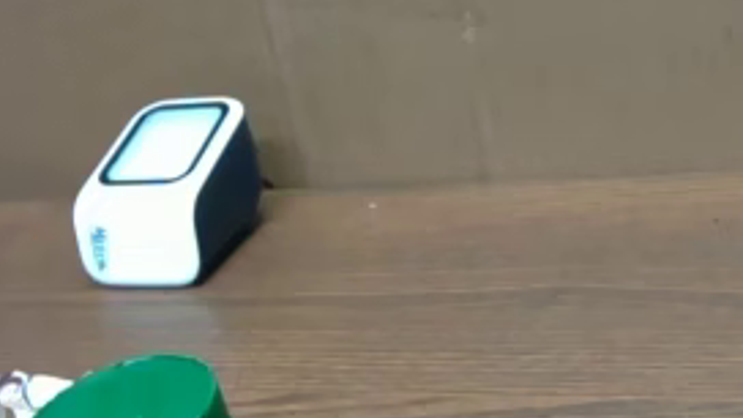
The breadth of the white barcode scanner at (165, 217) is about 4.5 inches.
